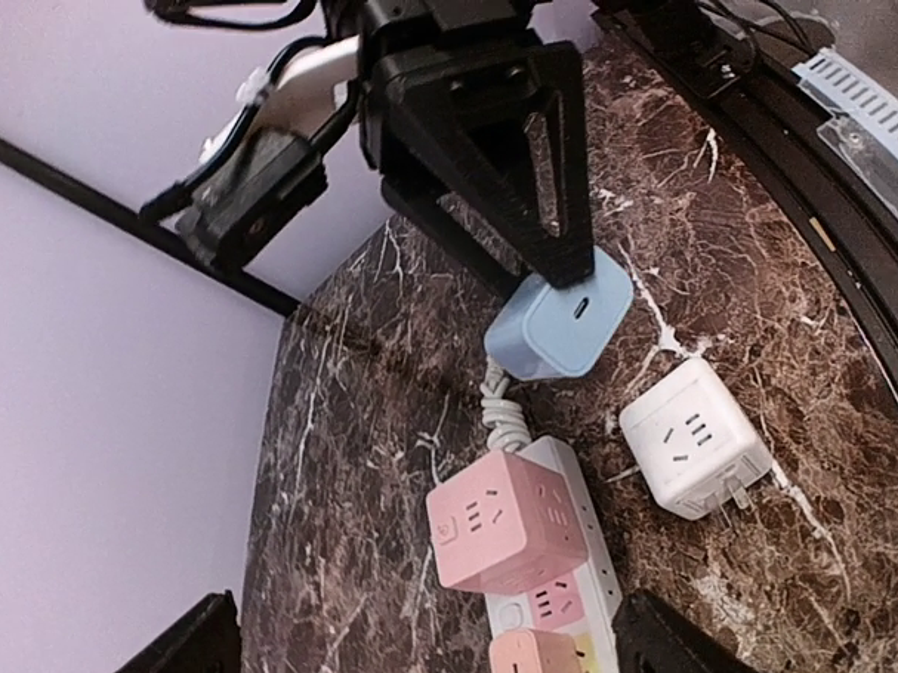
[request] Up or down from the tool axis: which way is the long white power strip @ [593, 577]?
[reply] down
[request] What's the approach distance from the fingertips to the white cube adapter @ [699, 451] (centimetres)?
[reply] 10.7 cm
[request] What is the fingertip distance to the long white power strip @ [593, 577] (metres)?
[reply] 0.188 m
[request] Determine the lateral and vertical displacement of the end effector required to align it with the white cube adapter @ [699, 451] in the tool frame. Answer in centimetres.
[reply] right by 12.2 cm / down by 3.5 cm
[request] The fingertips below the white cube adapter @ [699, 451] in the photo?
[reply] yes
